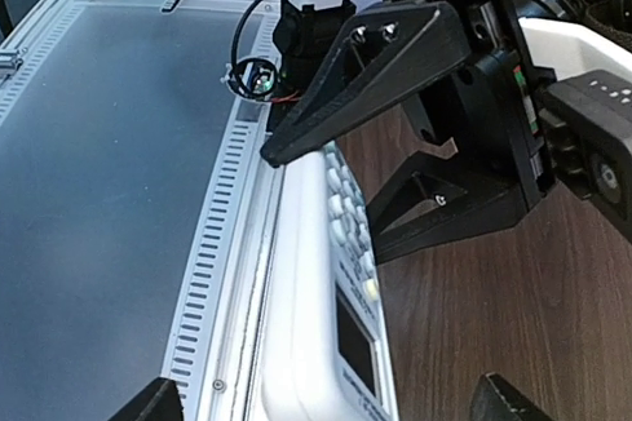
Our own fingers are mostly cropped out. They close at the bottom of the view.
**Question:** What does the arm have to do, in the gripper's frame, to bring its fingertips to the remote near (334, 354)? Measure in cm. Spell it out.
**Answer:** right zero centimetres, up two centimetres, back zero centimetres

